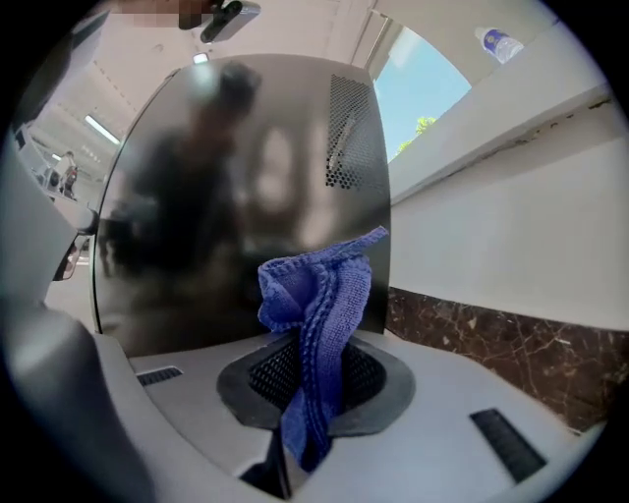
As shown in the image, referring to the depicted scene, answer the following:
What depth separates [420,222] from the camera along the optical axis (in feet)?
0.859

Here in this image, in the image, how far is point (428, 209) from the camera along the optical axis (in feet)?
0.778

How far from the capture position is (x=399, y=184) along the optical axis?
0.931 feet

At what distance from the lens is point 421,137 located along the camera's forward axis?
0.202 metres

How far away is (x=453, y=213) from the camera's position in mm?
185

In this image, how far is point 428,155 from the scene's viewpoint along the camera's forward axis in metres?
0.197

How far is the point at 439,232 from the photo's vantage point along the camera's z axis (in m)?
0.214

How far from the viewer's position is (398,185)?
0.946ft
